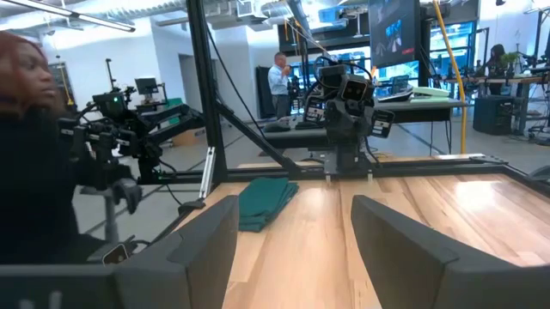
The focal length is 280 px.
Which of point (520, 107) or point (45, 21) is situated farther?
point (45, 21)

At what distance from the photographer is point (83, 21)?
4734 mm

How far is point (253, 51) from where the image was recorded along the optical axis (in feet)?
16.62

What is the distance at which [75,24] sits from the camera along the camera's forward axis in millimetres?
4778

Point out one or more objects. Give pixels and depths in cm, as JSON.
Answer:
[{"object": "screen", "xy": [394, 25], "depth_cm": 120.4}]

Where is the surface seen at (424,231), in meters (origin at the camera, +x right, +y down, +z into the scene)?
(0.040, 0.020, 0.074)

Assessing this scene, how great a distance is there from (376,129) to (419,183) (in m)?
0.19

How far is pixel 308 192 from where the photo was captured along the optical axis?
67.5 cm

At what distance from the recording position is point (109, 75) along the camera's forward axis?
195.87 inches

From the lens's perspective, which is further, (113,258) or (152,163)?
(152,163)

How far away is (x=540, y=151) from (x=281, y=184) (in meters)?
4.03

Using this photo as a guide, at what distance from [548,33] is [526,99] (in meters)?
0.90

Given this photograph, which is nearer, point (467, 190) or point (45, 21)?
point (467, 190)

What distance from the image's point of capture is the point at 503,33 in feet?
13.59

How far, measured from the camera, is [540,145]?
3.46m

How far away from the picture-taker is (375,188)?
0.66 meters

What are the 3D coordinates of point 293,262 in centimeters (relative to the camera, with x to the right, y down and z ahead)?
(3.1, 15.9, 41.9)

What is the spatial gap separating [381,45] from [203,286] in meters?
1.53
